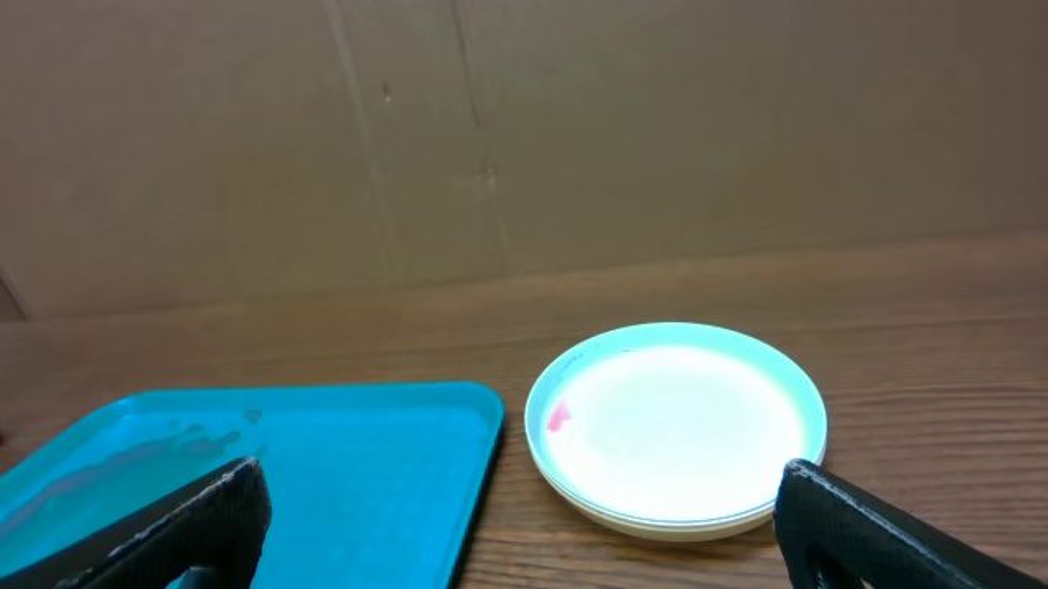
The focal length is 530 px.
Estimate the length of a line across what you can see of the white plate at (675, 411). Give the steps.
Physical size ≈ 17.6 cm
Edge pixels: (526, 430), (826, 430)
Apparent size = 826 − 526 = 300 px
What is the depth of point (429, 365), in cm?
49.5
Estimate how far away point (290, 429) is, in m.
0.44
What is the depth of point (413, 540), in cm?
31.2
